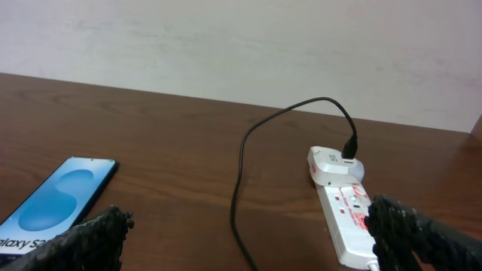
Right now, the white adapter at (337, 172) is twenty-seven centimetres from the gripper tips.
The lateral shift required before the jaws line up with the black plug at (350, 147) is fifteen centimetres right.
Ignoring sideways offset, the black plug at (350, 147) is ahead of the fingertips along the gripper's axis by twenty-three centimetres.
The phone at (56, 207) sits twenty-nine centimetres from the gripper's fingertips.
